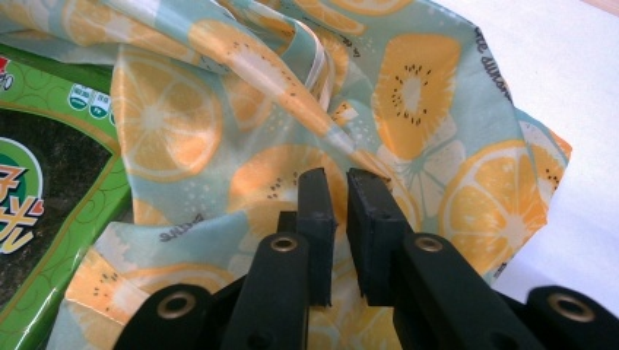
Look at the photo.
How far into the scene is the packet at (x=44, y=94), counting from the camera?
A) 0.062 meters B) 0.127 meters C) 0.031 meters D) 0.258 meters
B
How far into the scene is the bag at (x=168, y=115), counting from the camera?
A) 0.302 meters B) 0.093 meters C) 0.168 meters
B
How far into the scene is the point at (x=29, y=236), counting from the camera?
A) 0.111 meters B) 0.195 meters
A
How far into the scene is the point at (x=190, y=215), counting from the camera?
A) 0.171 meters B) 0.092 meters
B
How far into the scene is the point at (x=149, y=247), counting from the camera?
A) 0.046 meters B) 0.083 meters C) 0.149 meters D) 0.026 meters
B
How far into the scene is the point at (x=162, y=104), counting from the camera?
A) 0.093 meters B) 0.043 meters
A
